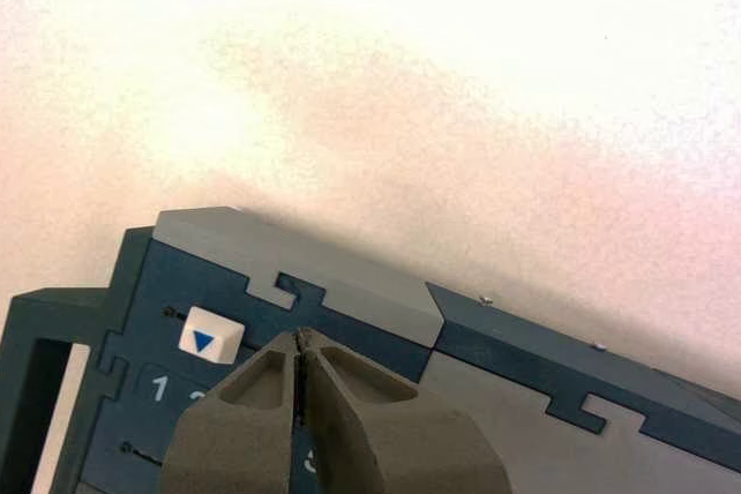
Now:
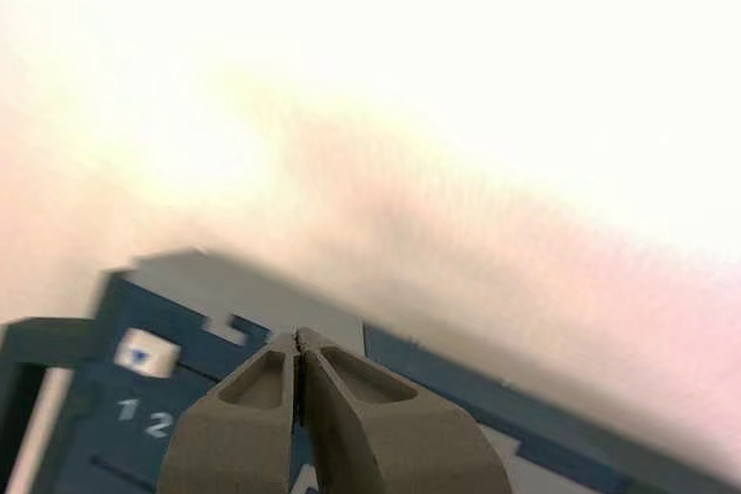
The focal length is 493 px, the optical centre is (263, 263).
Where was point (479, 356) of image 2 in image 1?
[563, 309]
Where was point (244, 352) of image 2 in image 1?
[292, 317]
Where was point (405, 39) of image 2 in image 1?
out of view
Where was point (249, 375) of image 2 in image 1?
on the gripper
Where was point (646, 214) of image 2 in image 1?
out of view
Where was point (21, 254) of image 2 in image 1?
[31, 220]
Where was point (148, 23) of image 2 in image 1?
out of view
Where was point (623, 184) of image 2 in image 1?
out of view
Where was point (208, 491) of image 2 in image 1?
on the gripper
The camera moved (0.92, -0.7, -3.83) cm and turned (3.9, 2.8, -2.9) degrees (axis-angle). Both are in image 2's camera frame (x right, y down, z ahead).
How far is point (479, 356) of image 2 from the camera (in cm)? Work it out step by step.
Same point in image 1: (563, 309)
Lens distortion: small
Corrected for the turn = (563, 309) rotated by (-3.9, -2.8, 2.9) degrees = (530, 356)
Parallax in x = 530 − 479 = 51 px
Pixels from centre = 530 − 263 = 267 px
Depth = (focal length × move right − pixels from centre × move ahead) ÷ parallax = (493 × 0.92 − 267 × (-3.83)) ÷ 51 = (453.56 − (-1022.61)) ÷ 51 = 1476.17 ÷ 51 = 28.9 cm
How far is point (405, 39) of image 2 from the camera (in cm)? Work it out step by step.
Same point in image 1: out of view, so can't triangulate
Depth ≈ 28.3 cm
